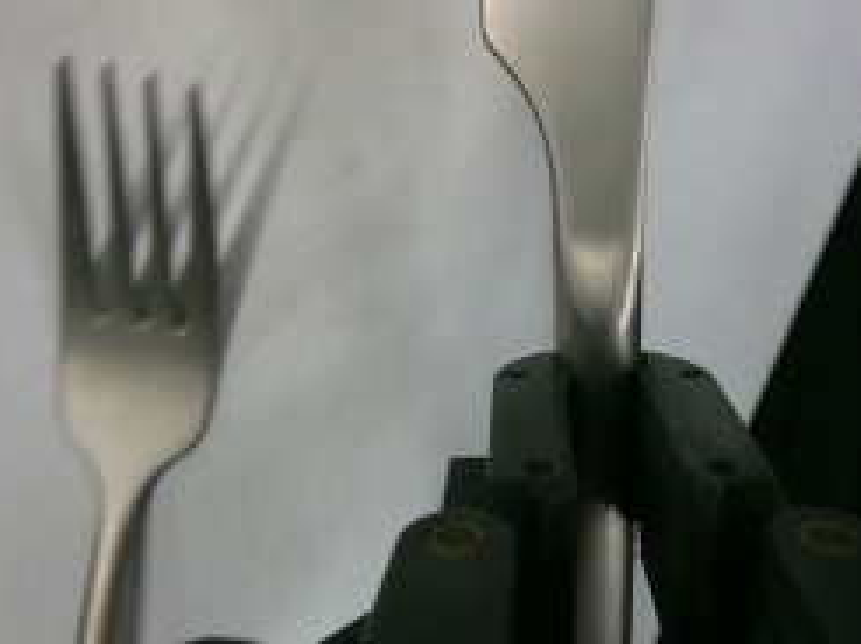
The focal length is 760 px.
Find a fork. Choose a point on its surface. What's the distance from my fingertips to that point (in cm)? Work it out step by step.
Where the fingertips would meet: pixel (599, 415), depth ≈ 11.4 cm
Fork: pixel (141, 320), depth ≈ 12.4 cm
Ahead = object depth - fingertip depth = 12.4 - 11.4 = 1.0 cm
Right of the fingertips ≈ -7.4 cm
Down from the fingertips ≈ -1.5 cm
Total distance = √(ahead² + right² + down²) = √(1.0² + (-7.4)² + (-1.5)²) = 7.6 cm
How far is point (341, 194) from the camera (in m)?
0.130
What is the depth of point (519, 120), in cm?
13.6
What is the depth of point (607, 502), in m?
0.095
